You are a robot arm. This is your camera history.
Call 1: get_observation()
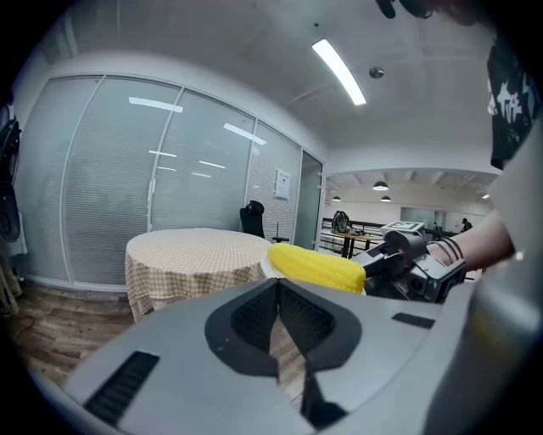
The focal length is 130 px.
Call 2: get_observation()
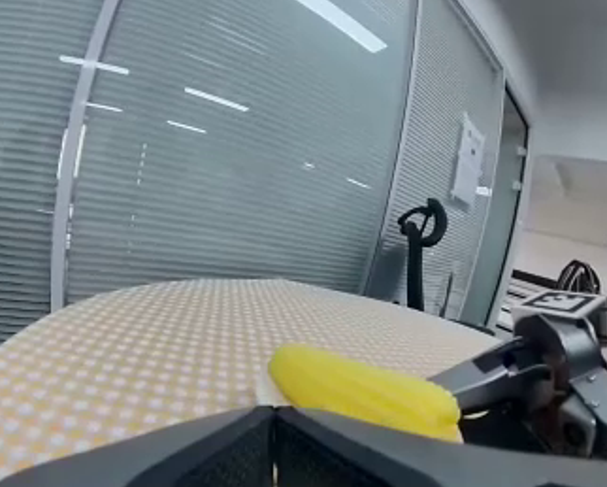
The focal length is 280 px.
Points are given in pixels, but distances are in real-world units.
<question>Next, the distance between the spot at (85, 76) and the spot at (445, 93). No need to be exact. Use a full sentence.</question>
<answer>The 3D distance between the spot at (85, 76) and the spot at (445, 93) comes to 1.5 metres.</answer>
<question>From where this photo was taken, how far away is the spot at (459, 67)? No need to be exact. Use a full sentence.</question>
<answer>The camera sees the spot at (459, 67) at a depth of 1.4 metres.</answer>
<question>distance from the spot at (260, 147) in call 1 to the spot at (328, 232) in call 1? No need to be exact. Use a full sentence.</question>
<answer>The segment joining the spot at (260, 147) in call 1 and the spot at (328, 232) in call 1 has a length of 2.7 metres.</answer>
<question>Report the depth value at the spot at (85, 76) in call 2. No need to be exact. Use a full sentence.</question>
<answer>From the lens, the spot at (85, 76) in call 2 is about 0.5 metres away.</answer>
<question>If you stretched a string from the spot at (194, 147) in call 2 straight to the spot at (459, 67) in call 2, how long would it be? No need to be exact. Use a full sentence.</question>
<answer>The segment joining the spot at (194, 147) in call 2 and the spot at (459, 67) in call 2 has a length of 1.5 metres.</answer>
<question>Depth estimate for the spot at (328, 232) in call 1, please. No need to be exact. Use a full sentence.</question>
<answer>In camera coordinates, the spot at (328, 232) in call 1 has a depth of 3.3 metres.</answer>
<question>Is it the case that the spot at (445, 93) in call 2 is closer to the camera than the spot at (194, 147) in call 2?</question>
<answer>No</answer>
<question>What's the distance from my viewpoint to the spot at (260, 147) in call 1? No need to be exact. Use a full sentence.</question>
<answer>From where the picture was taken, the spot at (260, 147) in call 1 is about 1.7 metres away.</answer>
